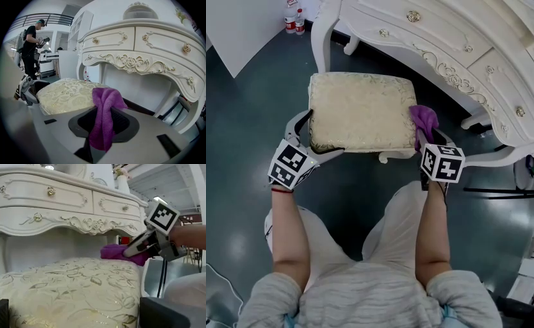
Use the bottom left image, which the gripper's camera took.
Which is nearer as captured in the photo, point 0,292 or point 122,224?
point 0,292

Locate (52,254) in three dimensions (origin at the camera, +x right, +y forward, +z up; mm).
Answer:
(-396, 739, -63)

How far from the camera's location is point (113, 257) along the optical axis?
33.6cm

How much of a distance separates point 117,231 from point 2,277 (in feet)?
1.83

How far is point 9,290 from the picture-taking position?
0.09 metres

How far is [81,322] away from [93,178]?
1127mm

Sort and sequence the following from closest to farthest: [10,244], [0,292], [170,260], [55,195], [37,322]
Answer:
[37,322], [0,292], [170,260], [55,195], [10,244]

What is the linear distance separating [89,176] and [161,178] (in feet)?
11.63

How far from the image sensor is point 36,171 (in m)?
0.26

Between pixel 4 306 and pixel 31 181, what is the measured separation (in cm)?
37.3

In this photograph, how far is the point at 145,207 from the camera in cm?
75.0

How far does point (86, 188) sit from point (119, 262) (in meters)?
0.36

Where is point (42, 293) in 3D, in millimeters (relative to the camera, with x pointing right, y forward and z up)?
(-66, 95, -54)

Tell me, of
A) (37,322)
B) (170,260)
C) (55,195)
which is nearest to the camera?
(37,322)

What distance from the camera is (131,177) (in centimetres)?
292.0

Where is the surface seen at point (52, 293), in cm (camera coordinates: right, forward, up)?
(-5.5, 9.9, -5.3)

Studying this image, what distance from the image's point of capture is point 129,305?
9.7 cm

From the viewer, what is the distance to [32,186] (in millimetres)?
265

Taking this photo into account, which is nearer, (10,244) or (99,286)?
(99,286)

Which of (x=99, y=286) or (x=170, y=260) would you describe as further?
(x=170, y=260)

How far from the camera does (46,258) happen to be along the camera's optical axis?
70.5cm

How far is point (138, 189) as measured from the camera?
4.11 meters

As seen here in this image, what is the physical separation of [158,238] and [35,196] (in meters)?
0.39
